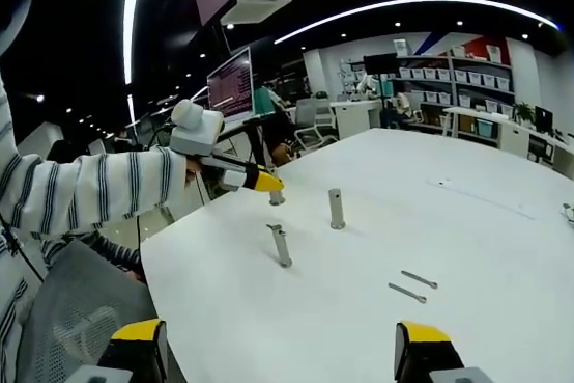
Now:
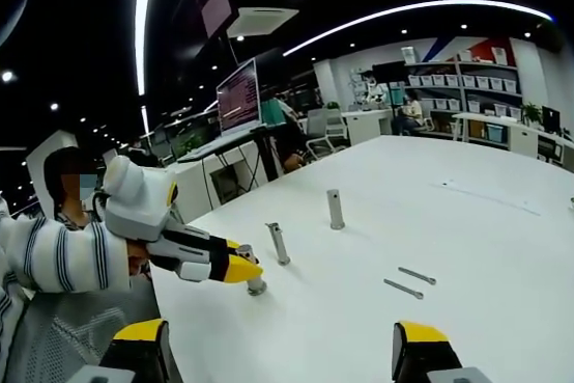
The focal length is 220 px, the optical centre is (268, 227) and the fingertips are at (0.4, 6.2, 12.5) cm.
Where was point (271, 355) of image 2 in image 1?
[273, 356]
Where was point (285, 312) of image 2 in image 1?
[287, 314]
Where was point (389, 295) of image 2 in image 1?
[392, 299]
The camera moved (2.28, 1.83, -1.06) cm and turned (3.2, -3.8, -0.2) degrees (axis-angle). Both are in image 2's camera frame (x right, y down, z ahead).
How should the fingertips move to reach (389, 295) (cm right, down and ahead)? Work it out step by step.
In image 1: (392, 299)
Lens distortion: too large to triangulate
Depth ≈ 20.8 cm
Right of the camera ≈ 13.3 cm
Down from the camera ≈ 7.4 cm
From the fingertips = (right, down, depth) - fingertips = (13.3, 7.4, 20.8) - (0.4, 6.2, 12.5) = (12.9, 1.2, 8.3) cm
Would the fingertips close on that exact spot? no
